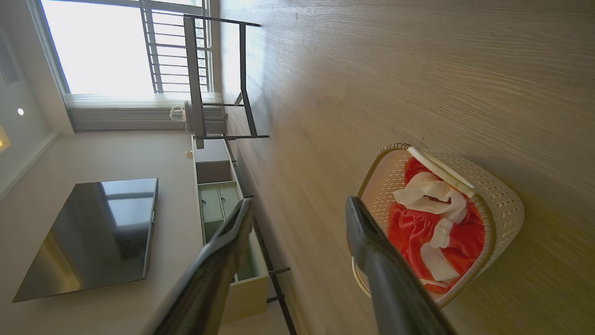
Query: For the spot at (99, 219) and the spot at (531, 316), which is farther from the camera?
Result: The spot at (99, 219)
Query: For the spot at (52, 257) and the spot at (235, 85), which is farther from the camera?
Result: The spot at (235, 85)
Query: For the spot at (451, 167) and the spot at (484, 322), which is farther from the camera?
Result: The spot at (484, 322)
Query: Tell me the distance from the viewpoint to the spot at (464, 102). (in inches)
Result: 15.8 inches
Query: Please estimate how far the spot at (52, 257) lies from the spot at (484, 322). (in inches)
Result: 86.5 inches
